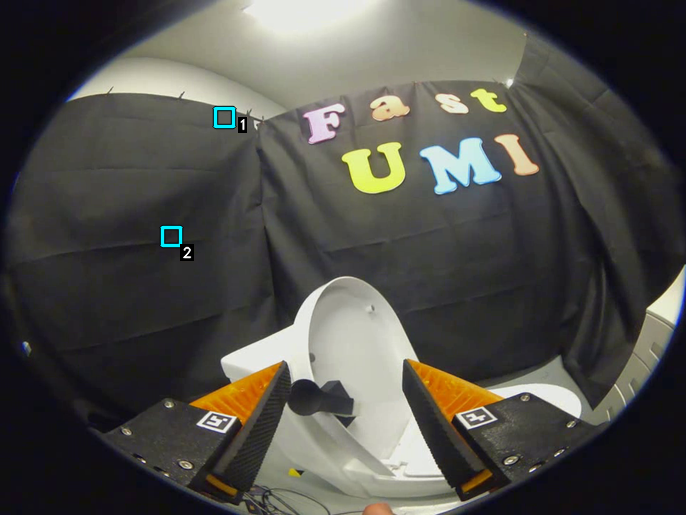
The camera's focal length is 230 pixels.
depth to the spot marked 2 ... 76.6 centimetres.
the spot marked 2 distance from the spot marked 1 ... 103.3 centimetres.
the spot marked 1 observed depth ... 113.4 centimetres.
